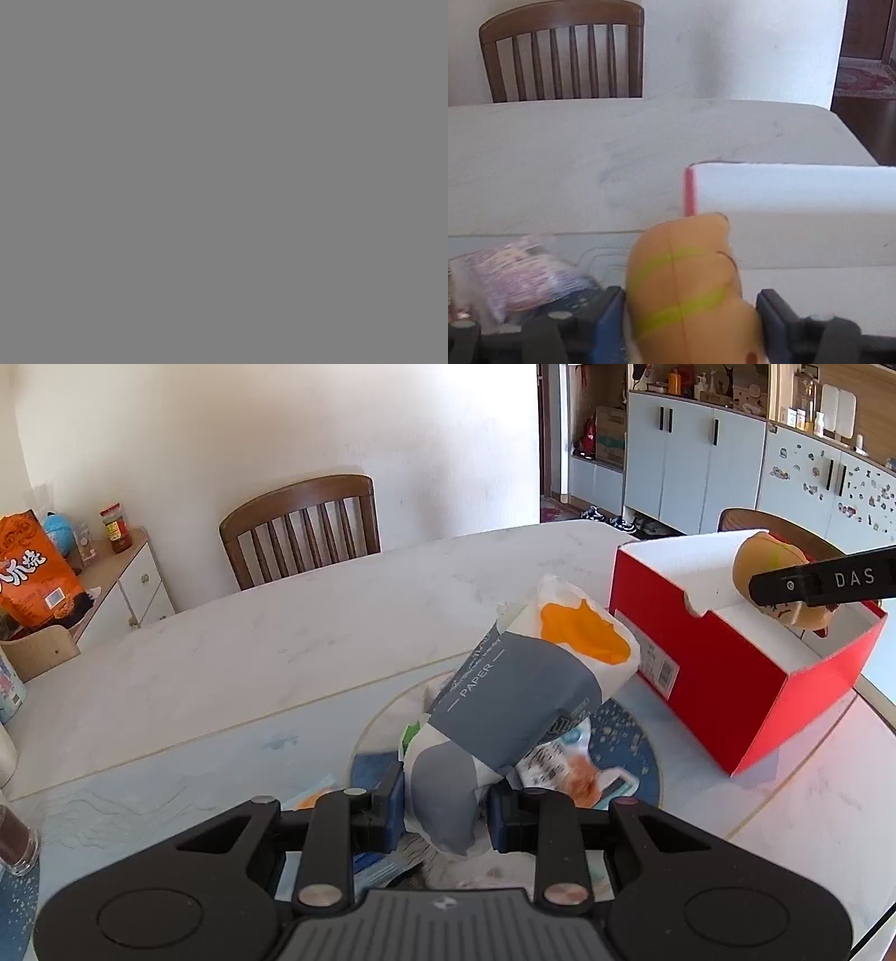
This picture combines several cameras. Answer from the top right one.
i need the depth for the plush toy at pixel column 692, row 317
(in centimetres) 11.6 cm.
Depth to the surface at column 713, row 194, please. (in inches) 13.4 in.
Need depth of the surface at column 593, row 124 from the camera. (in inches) 23.7 in.
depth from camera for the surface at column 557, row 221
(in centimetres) 44.5 cm.
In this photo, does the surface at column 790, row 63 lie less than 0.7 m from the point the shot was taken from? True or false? False.
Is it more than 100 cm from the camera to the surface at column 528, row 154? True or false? False.
